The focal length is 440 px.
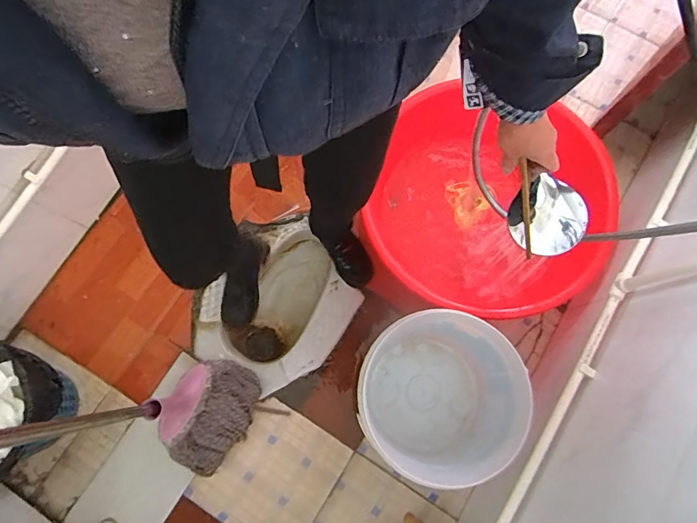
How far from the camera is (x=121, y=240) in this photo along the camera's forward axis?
3.727 feet

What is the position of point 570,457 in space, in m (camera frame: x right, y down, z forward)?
(0.394, 0.347, 0.772)

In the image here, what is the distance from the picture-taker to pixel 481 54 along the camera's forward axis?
40.7 centimetres

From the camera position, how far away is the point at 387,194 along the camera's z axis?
3.840 ft

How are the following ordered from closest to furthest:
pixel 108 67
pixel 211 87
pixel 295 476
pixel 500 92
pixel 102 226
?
pixel 211 87, pixel 108 67, pixel 500 92, pixel 295 476, pixel 102 226

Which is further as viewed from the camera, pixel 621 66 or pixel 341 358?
pixel 621 66

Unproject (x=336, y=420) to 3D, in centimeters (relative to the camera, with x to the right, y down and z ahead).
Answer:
(-2.8, 38.8, 106.9)

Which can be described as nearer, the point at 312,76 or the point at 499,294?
the point at 312,76

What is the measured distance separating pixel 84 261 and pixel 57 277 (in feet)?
0.238

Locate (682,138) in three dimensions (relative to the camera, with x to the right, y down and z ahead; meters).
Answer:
(0.821, -0.303, 1.067)

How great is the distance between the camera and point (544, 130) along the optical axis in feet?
1.709

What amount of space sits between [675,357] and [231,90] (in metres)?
0.791

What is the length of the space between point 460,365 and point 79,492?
933 mm

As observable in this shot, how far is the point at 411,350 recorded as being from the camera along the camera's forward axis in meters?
1.118

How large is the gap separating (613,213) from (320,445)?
2.940ft

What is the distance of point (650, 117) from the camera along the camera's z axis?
1.174m

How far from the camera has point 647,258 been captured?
87.6 centimetres

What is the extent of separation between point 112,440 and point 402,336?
738 mm

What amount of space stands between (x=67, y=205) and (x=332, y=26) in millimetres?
1162

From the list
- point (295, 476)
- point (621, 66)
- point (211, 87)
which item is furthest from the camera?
point (621, 66)

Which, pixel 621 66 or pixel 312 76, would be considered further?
pixel 621 66

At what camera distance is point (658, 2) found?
126.9 centimetres

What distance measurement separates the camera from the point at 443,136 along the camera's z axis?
1218 millimetres
